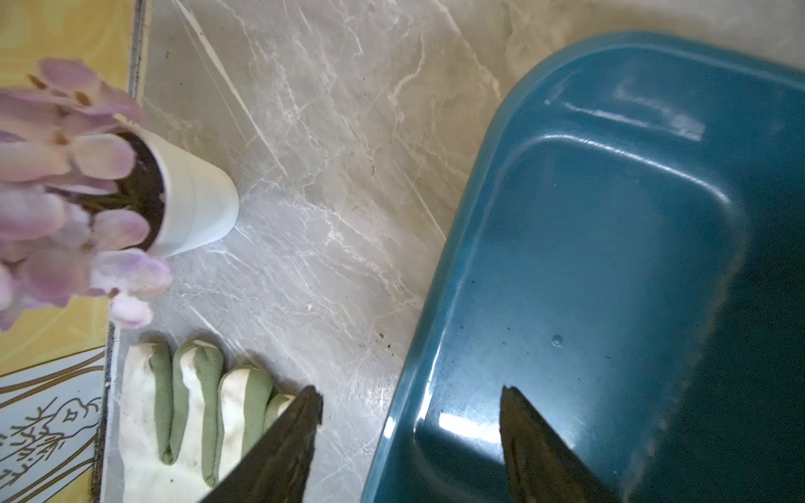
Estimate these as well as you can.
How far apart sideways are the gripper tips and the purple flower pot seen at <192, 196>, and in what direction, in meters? 0.110m to the left
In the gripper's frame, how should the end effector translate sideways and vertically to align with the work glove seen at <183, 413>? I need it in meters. 0.158m to the left and 0.103m down
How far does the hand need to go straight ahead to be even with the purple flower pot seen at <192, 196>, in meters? approximately 0.078m
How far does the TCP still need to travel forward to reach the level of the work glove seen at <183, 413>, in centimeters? approximately 6.5cm
